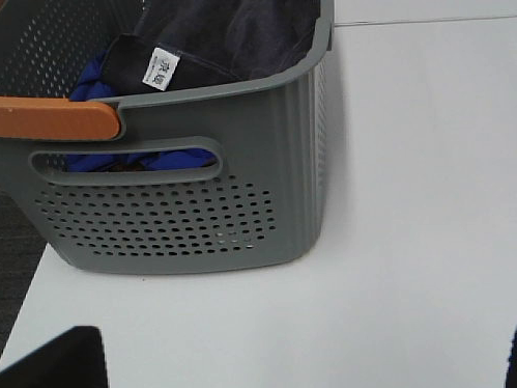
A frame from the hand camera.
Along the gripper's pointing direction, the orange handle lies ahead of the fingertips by 19 centimetres.
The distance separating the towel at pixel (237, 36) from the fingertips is 44 centimetres.
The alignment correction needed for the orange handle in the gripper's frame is 14 centimetres left and 3 centimetres up.
